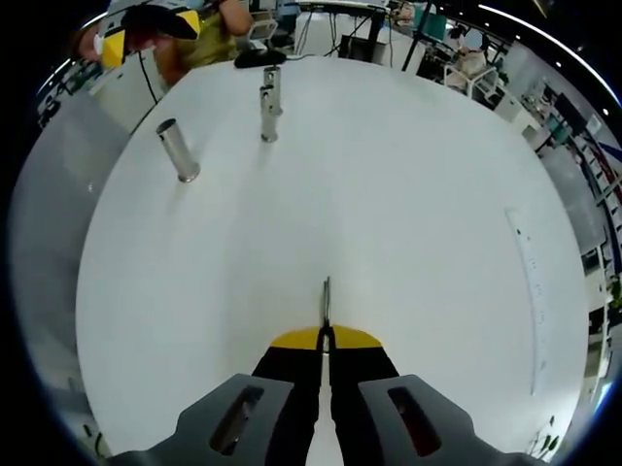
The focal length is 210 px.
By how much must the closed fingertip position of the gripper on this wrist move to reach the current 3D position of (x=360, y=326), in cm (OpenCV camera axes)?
(2.4, 0.3, 1.2)

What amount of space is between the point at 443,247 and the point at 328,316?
12.7cm

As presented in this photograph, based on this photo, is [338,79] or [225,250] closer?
[225,250]

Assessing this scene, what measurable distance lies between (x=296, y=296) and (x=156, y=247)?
132mm

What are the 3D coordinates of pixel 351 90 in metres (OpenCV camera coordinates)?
(0.050, -0.245, 0.279)

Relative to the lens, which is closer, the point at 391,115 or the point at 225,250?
the point at 225,250

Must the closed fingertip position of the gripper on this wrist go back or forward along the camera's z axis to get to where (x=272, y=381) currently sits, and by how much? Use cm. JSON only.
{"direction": "back", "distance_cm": 6.9}

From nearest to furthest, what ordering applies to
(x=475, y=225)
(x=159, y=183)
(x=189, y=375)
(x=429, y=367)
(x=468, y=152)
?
(x=189, y=375) → (x=429, y=367) → (x=159, y=183) → (x=475, y=225) → (x=468, y=152)

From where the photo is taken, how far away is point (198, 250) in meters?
0.144

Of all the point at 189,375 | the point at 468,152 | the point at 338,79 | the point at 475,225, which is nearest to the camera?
the point at 189,375

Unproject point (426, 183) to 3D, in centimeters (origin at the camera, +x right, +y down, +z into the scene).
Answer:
(11.8, -6.1, 20.5)

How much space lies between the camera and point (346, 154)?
0.673 feet

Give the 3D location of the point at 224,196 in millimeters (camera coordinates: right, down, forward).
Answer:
(-86, -36, 167)

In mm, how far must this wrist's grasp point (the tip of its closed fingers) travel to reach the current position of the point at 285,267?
55

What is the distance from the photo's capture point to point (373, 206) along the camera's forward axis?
18.1cm

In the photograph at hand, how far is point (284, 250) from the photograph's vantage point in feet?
0.505

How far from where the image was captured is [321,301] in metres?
0.142

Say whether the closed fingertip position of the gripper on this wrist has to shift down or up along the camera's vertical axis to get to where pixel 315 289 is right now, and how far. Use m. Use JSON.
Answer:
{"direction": "up", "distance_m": 0.024}

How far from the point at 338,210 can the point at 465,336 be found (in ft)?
0.549

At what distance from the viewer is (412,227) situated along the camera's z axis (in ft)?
0.582

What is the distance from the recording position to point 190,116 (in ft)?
0.714

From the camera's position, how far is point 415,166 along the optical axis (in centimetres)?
21.4

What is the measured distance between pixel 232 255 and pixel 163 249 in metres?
0.069

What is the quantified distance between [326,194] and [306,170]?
0.033 metres

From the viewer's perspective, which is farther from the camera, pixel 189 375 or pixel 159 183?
pixel 159 183

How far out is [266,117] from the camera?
0.171 metres

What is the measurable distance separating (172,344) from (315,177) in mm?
191
